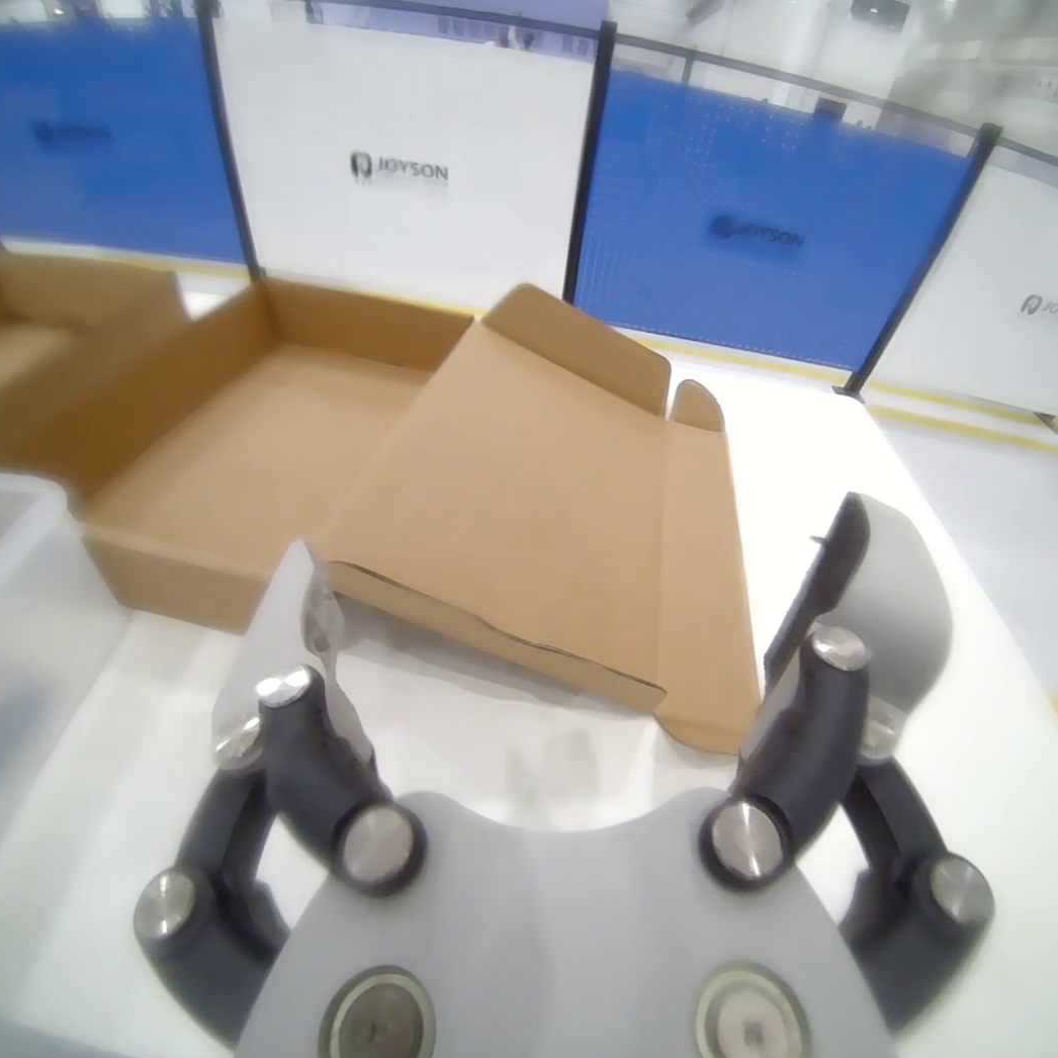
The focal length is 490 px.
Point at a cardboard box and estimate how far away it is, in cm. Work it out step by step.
Location: (513, 495)
Endpoints: (97, 388), (739, 547)
Size in the image = √((739 − 97)² + (547 − 388)²) = 661 px
Physical size ≈ 48.0 cm
Depth = focal length × physical size / size in the image = 490 × 48.0 / 661 = 35.6 cm
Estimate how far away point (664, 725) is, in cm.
27.6
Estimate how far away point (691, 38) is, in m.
1.64
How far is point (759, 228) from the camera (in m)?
2.00
